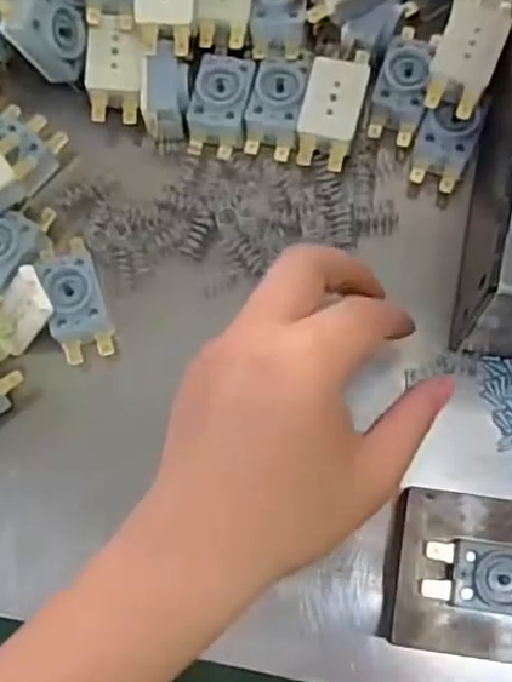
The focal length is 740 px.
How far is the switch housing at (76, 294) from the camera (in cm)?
33.8
